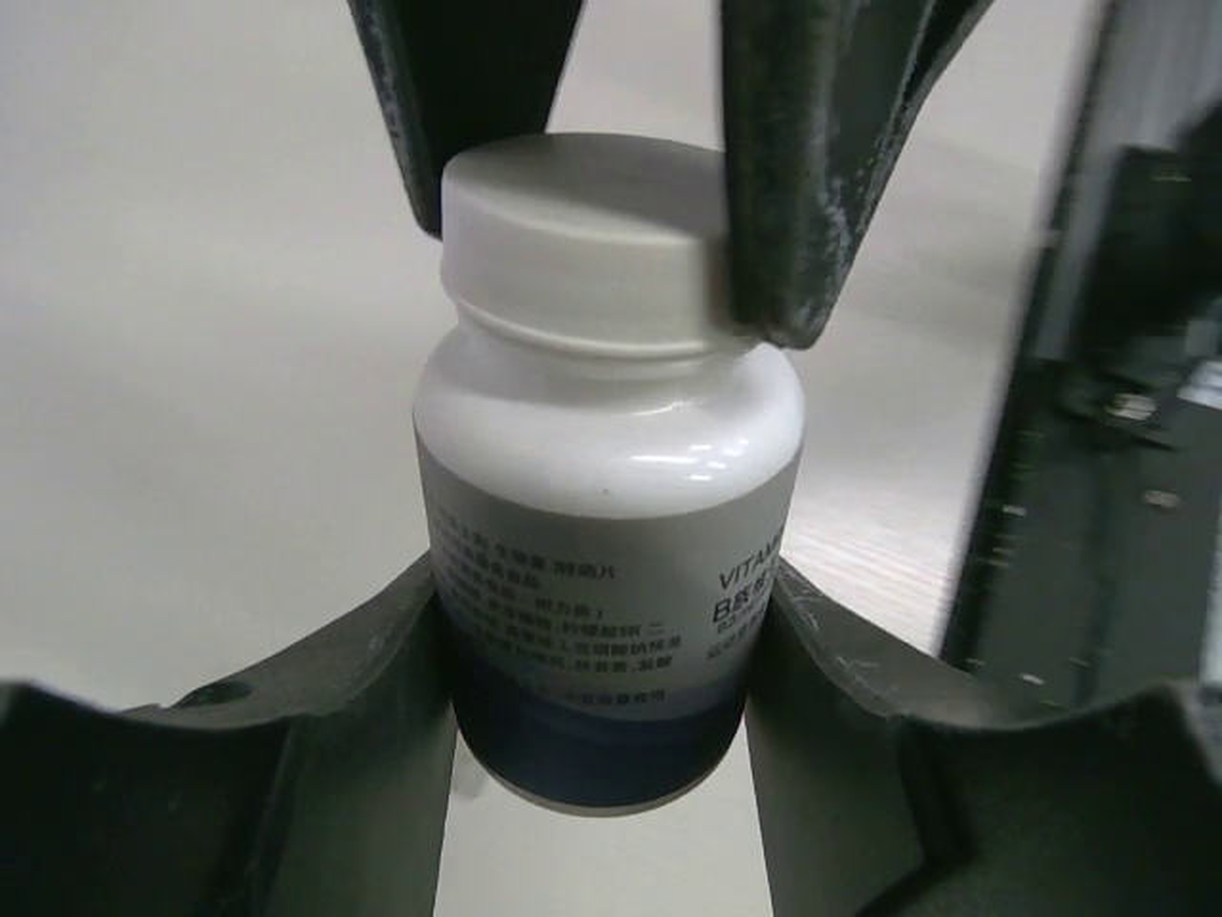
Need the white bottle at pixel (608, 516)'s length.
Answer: 9.9 cm
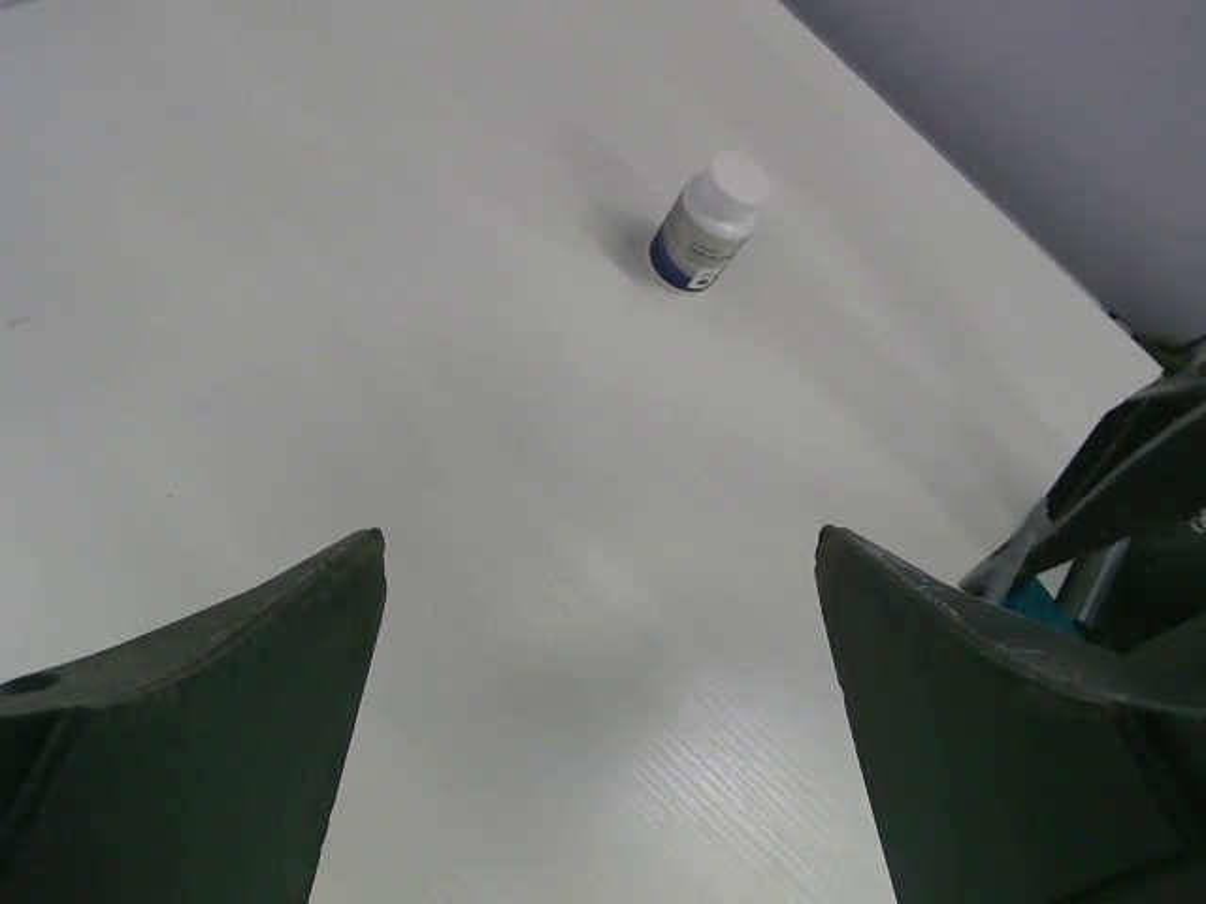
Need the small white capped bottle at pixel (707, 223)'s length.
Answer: 9.2 cm
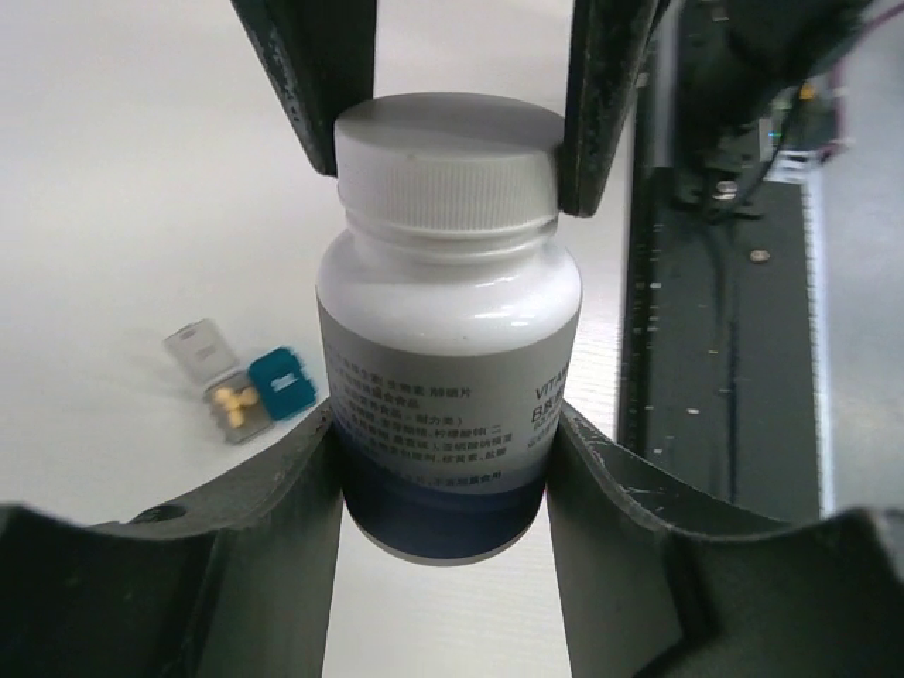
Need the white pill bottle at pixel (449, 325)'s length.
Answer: 9.6 cm
